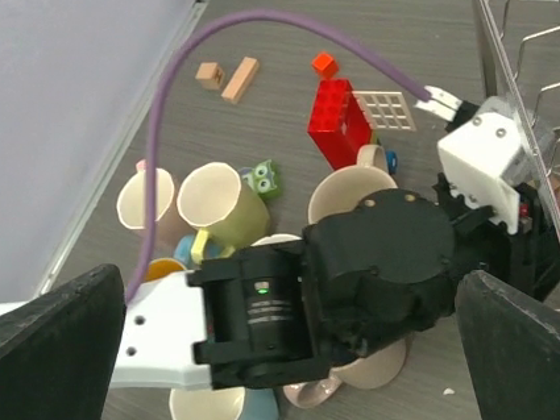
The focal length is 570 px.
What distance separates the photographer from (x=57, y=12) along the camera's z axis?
0.868 metres

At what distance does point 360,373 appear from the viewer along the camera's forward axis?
57.0cm

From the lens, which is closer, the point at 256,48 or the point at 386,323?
the point at 386,323

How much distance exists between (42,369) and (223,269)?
0.806 ft

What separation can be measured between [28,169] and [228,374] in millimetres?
682

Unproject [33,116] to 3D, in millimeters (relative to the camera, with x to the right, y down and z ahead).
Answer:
(-373, -142, 877)

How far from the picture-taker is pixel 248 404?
0.546 metres

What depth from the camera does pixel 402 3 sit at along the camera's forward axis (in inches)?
32.48

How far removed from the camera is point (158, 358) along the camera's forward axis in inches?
12.67

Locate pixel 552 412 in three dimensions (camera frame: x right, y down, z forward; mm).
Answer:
(45, 34, 93)

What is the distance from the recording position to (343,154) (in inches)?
24.02

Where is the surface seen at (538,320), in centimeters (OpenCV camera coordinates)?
(4.7, 2.0, 10.3)

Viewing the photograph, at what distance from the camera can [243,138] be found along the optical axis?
0.832m

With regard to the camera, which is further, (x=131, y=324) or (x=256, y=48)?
(x=256, y=48)

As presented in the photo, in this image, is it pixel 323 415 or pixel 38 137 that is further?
pixel 38 137

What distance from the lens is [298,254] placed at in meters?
0.365

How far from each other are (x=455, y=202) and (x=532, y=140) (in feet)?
0.259

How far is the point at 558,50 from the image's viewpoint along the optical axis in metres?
0.688

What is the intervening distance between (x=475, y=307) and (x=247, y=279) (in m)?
0.225

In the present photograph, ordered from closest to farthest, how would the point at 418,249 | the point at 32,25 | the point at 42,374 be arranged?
the point at 42,374, the point at 418,249, the point at 32,25

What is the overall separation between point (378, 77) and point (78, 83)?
48.3 centimetres

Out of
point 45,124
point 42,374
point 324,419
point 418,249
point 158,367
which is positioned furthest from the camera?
point 45,124
